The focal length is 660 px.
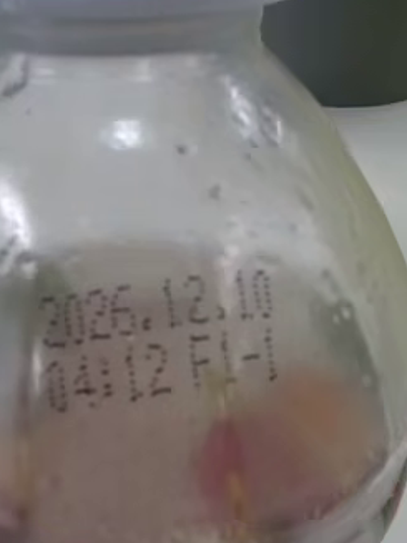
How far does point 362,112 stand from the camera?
478 mm

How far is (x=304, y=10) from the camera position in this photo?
17.31 inches

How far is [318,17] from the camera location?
0.44 metres

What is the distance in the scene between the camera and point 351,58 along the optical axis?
454mm

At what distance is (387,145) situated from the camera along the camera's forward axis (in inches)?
17.32

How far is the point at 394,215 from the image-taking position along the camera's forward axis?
373 mm

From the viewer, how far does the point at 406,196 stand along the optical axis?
0.39 m

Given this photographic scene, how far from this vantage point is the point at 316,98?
47.5cm
